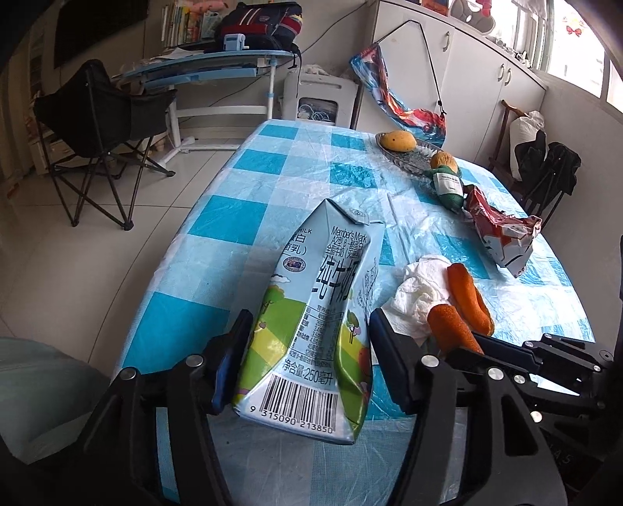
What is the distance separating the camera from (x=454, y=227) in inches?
8.99

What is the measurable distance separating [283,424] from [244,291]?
0.093 meters

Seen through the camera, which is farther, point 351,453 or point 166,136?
point 166,136

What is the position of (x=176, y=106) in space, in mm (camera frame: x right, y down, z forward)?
(-766, -836, 1025)

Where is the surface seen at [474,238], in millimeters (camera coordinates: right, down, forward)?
(181, -17, 221)

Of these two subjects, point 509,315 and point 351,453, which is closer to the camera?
point 351,453

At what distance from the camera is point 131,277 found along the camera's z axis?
1.994 ft

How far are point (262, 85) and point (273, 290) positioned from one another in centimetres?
137.7

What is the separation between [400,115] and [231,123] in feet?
3.191

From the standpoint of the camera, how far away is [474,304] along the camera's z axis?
0.469 feet

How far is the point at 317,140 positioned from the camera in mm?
334

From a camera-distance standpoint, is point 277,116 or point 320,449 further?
point 277,116

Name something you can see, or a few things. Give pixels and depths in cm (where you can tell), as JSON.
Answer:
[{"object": "desk", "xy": [202, 66], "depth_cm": 71.8}, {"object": "black folding chair", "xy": [100, 128]}, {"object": "crushed light-blue milk carton", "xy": [319, 308], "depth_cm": 9.8}]

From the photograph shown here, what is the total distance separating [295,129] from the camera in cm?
35.9

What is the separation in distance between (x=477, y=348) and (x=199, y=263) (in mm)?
186

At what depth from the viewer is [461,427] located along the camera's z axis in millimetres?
91

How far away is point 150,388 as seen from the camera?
0.060 m

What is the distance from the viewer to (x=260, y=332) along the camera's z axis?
3.37 inches
